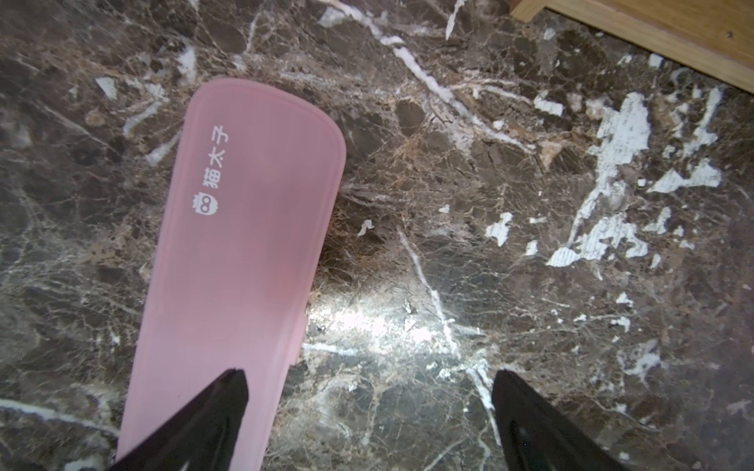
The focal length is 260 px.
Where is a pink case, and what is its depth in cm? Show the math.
Location: (247, 211)
Edge pixels: (155, 263), (307, 298)
Apparent span = √((307 - 155)² + (298 - 263)²) = 156 px
True span ≈ 7.2 cm
Depth = focal length × true span / apparent span = 260 × 7.2 / 156 = 12.0 cm
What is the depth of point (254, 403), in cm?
13.8
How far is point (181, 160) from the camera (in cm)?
11.9
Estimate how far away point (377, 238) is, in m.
0.150
